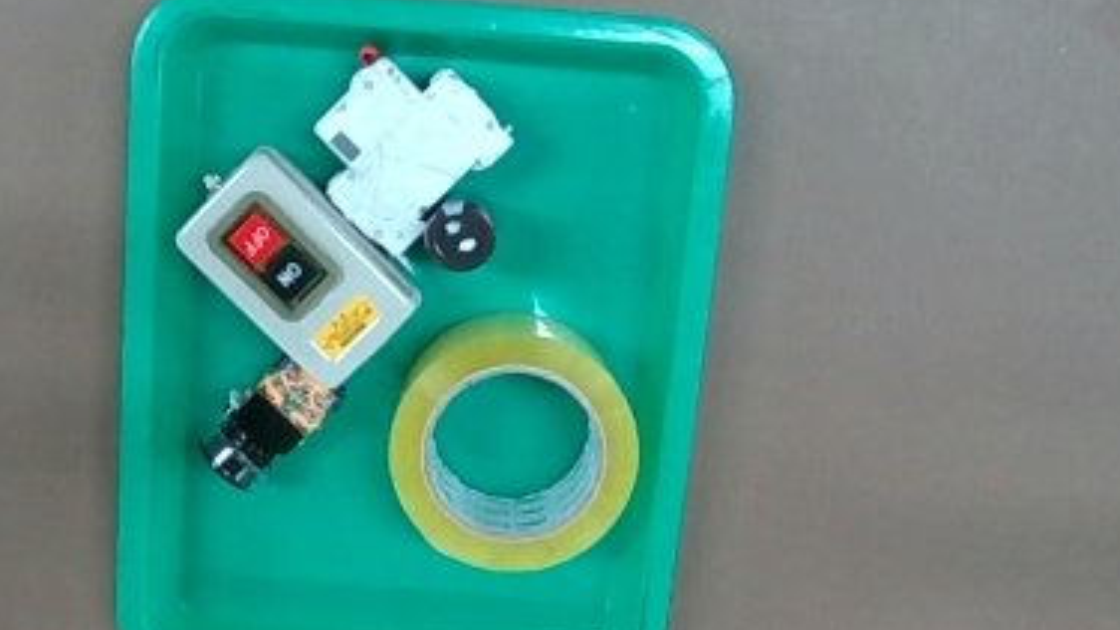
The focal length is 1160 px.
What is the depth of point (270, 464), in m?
0.541
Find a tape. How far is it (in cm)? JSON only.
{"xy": [551, 526], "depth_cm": 52.7}
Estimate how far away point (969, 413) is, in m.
0.554
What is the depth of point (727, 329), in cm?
55.0
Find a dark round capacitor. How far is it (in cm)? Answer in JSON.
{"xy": [464, 237], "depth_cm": 49.3}
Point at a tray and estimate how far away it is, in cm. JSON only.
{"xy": [291, 586], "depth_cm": 58.2}
